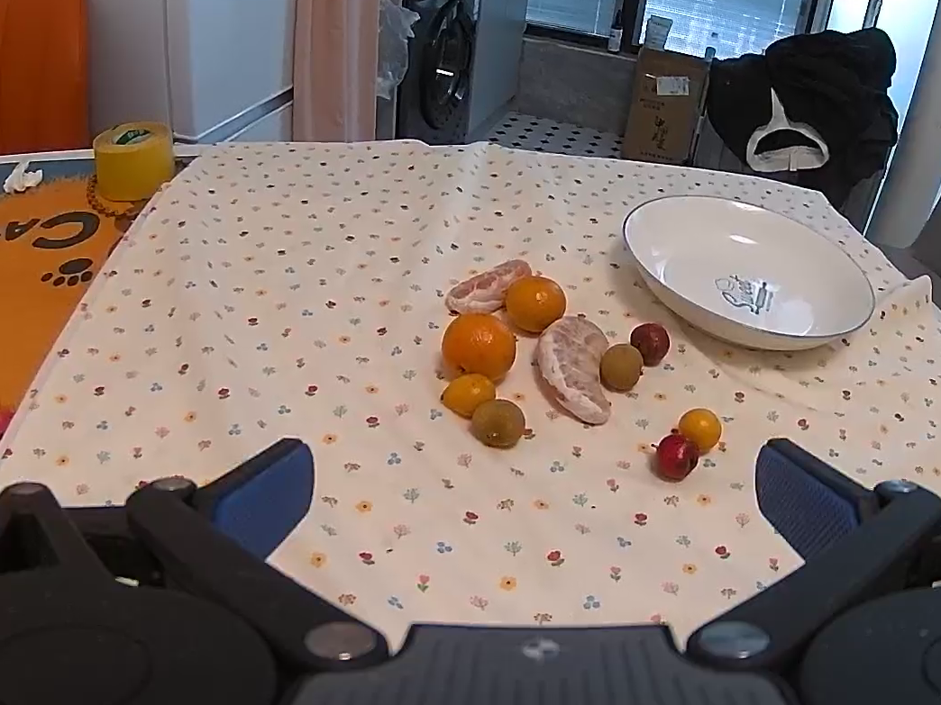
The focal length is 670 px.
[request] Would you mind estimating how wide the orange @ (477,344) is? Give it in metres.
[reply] 0.04
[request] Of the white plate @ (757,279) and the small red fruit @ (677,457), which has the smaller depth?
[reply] small red fruit
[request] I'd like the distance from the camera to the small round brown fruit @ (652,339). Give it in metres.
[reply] 0.43
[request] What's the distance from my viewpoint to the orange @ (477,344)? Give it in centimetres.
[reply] 38
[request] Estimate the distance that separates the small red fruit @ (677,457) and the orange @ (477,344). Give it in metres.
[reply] 0.13
